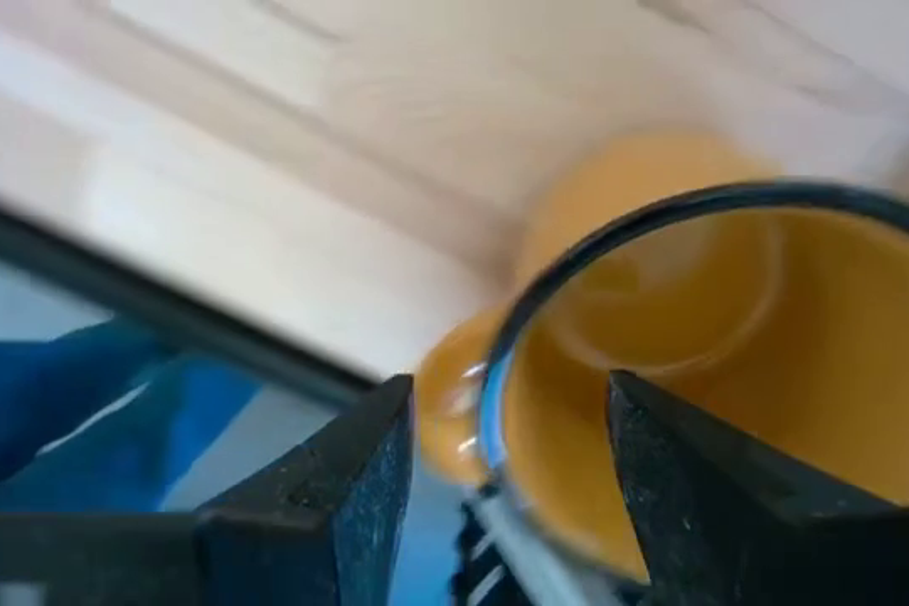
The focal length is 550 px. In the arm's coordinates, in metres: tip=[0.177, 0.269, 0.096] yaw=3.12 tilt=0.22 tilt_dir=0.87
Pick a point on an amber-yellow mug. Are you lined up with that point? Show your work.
Amber-yellow mug: at (714, 337)
Spot straight below the gripper: (532, 211)
Offset right in the image ≈ 0.069 m
Offset up in the image ≈ -0.038 m
Image right, in the arm's axes = (cos(yaw), sin(yaw)) = (cos(3.12), sin(3.12)) = (-1.000, 0.022)
Image up, in the arm's axes = (-sin(yaw), cos(yaw)) = (-0.022, -1.000)
Move = offset right × image right + offset up × image up = 0.069 × (-1.000, 0.022) + (-0.038) × (-0.022, -1.000) = (-0.068, 0.040) m
Target = tip + move = (0.177, 0.269) + (-0.068, 0.040) = (0.109, 0.309) m
Distance to move = √((-0.068)² + 0.040²) = 0.079 m
Lined up (within 0.02 m)? 0.079 ≥ 0.02, so no
